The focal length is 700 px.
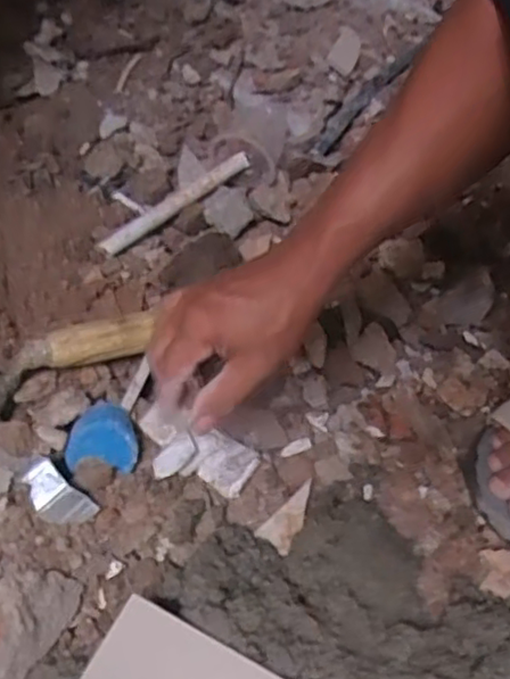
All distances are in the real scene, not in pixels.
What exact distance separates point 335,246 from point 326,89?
0.455 m

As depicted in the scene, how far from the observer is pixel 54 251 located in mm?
645

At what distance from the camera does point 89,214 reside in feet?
2.216

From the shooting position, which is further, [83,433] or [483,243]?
[483,243]

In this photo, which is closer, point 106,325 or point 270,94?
point 106,325

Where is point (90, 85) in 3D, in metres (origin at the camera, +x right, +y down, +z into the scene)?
(-0.183, -0.282, 0.783)

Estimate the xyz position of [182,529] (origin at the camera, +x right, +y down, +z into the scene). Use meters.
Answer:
(-0.051, 0.135, 0.491)

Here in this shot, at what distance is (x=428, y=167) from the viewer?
16.42 inches

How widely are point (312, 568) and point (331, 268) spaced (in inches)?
7.68

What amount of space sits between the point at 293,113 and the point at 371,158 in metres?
0.402

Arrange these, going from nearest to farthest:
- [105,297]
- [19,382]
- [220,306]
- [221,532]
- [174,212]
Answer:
[220,306], [221,532], [19,382], [105,297], [174,212]

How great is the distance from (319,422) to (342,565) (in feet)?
0.451

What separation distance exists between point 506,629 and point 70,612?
0.281m

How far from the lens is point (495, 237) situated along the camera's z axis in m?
0.694

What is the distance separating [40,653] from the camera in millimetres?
442

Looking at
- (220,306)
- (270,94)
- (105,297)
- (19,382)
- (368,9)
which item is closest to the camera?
(220,306)

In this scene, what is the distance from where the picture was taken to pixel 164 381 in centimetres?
42.5

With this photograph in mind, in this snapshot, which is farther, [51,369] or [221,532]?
[51,369]

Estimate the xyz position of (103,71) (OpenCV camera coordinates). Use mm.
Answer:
(-173, -304, 799)

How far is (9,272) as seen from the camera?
0.617 m

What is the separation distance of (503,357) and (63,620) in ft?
1.394

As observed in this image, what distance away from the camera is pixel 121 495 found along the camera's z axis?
51.6 cm

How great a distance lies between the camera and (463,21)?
1.315 feet
